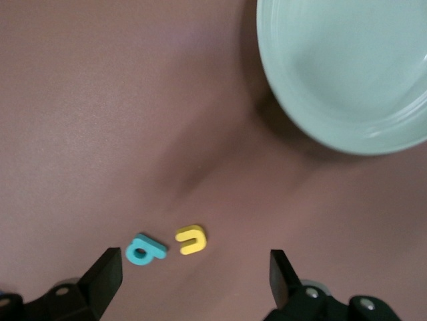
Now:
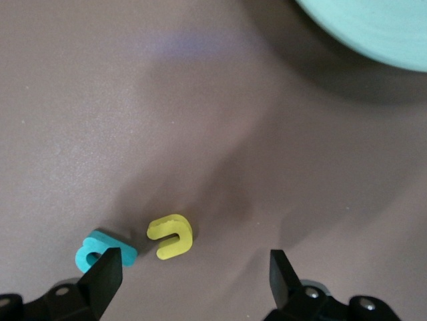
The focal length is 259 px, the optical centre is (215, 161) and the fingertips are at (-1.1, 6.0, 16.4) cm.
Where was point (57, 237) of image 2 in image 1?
[109, 236]
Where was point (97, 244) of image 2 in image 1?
[141, 243]
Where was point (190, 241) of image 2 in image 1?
[204, 243]
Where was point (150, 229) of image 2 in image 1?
[177, 234]
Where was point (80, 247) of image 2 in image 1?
[130, 244]
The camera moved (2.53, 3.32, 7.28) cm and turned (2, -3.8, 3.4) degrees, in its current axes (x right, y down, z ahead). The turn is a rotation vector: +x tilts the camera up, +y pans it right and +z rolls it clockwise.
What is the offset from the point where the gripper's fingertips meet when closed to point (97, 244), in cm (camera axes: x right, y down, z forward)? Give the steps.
In image 1: (141, 243)
Lens distortion: small
Without the rotation = (141, 243) rotated by (-2, 3.8, -3.4) degrees = (164, 255)
Shift in x = 164 − 97 = 67 px
Pixels from centre = 164 − 215 = -51 px
Depth = (focal length × move right − pixels from centre × move ahead) / shift = (259 × 2.53 − (-51) × 7.28) / 67 = (655.27 − (-371.28)) / 67 = 1026.55 / 67 = 15.3 cm
Right of the camera = (x − centre x) × depth / focal length = (97 − 215) × 15.3 / 259 = -7.0 cm
Down from the camera = (y − centre y) × depth / focal length = (244 − 161) × 15.3 / 259 = 4.9 cm
Offset = (right, down, depth) − fingertips = (-7.0, 4.9, 15.3) − (-1.1, 6.0, 16.4) = (-5.9, -1.1, -1.1) cm
Would closing now pinch that exact spot? no
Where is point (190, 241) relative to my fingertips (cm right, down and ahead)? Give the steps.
In image 1: (204, 243)
Lens distortion: small
Without the rotation = (204, 243) rotated by (-2, 3.8, -3.4) degrees = (226, 253)
Shift in x = 226 − 190 = 36 px
Pixels from centre = 226 − 215 = 11 px
Depth = (focal length × move right − pixels from centre × move ahead) / shift = (259 × 2.53 − 11 × 7.28) / 36 = (655.27 − 80.08) / 36 = 575.19 / 36 = 16.0 cm
Right of the camera = (x − centre x) × depth / focal length = (190 − 215) × 16.0 / 259 = -1.5 cm
Down from the camera = (y − centre y) × depth / focal length = (241 − 161) × 16.0 / 259 = 4.9 cm
Offset = (right, down, depth) − fingertips = (-1.5, 4.9, 16.0) − (-1.1, 6.0, 16.4) = (-0.4, -1.1, -0.4) cm
Would closing now pinch that exact spot? maybe
